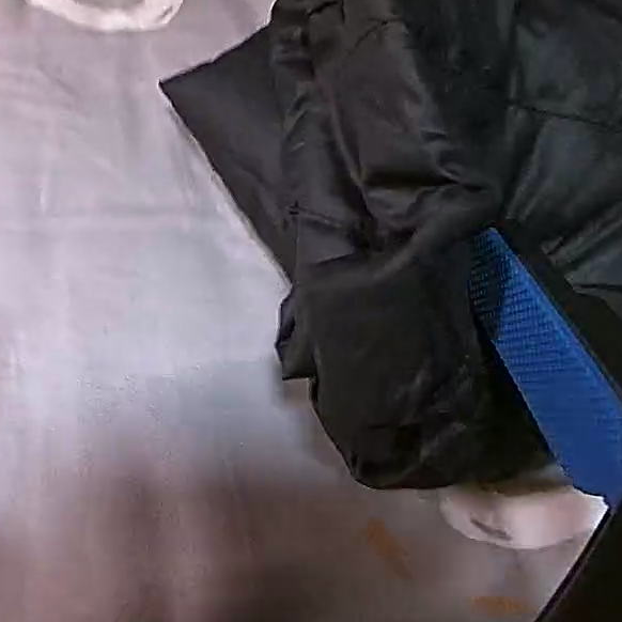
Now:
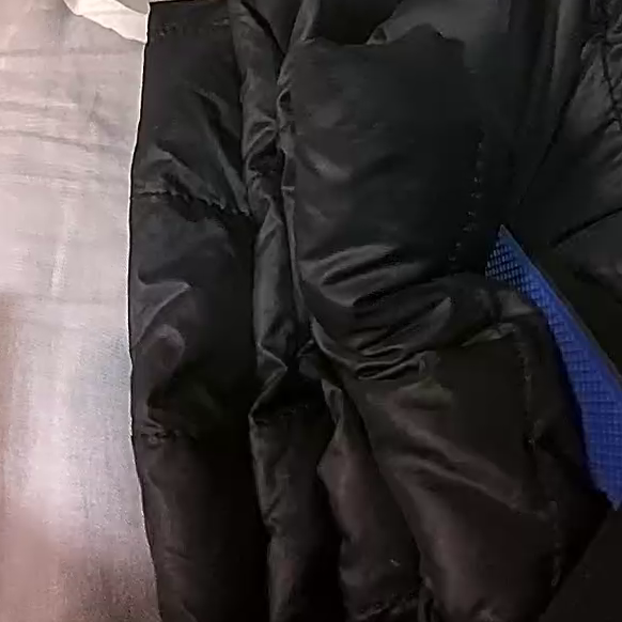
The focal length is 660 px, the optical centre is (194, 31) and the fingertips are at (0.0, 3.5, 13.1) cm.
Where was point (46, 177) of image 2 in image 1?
[25, 128]
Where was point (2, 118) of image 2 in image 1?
out of view
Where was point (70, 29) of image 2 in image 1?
[28, 14]
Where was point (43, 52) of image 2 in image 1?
[8, 31]
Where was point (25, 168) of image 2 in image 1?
[5, 120]
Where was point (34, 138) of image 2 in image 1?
[10, 97]
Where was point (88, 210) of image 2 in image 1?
[65, 151]
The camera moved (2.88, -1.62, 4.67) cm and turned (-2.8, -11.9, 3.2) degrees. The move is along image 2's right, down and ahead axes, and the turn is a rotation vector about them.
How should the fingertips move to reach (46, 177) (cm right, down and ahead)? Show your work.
Match in image 1: (25, 128)
Lens distortion: small
Corrected for the turn = (25, 128) rotated by (2.8, 11.9, -3.2) degrees = (171, 98)
Shift in x = 171 - 46 = 125 px
Pixels from centre = 171 - 194 = -23 px
Depth = (focal length * move right - pixels from centre * move ahead) / shift = (660 * 2.88 - (-23) * 4.67) / 125 = (1900.8 - (-107.41)) / 125 = 2008.21 / 125 = 16.1 cm
Right of the camera ~ -3.7 cm
Down from the camera ~ 3.7 cm
From the fingertips = (right, down, depth) - fingertips = (-3.7, 3.7, 16.1) - (0.0, 3.5, 13.1) = (-3.7, 0.2, 3.0) cm
Between the fingers? no
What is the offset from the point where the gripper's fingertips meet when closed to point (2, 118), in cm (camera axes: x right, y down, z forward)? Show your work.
Match in image 1: out of view, so can't triangulate
Depth ~ 18.3 cm
Right of the camera ~ -5.5 cm
Down from the camera ~ 2.5 cm
From the fingertips = (right, down, depth) - fingertips = (-5.5, 2.5, 18.3) - (0.0, 3.5, 13.1) = (-5.5, -1.0, 5.2) cm
Between the fingers? no
